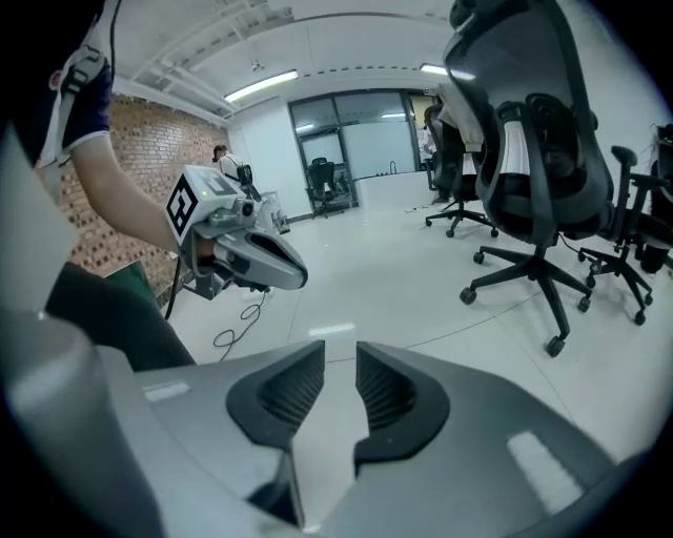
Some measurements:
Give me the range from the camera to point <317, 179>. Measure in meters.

About 2.55 metres from the camera.

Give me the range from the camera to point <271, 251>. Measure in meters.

About 0.20 metres from the camera.

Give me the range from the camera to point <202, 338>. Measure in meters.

About 0.60 metres from the camera.

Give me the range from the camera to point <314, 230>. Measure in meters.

About 2.12 metres from the camera.

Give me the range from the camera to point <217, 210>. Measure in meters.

About 0.16 metres from the camera.

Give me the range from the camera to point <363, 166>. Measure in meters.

About 3.00 metres from the camera.

